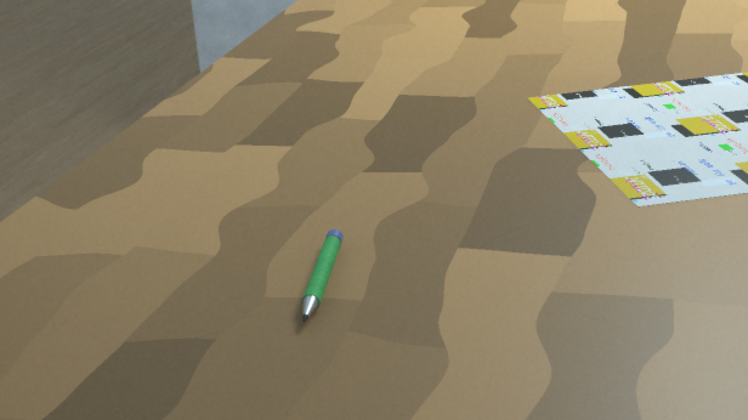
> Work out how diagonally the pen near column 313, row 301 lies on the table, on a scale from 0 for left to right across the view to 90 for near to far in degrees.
83
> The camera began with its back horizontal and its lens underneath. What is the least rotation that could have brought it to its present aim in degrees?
67
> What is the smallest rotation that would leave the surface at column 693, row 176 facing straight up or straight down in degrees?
0
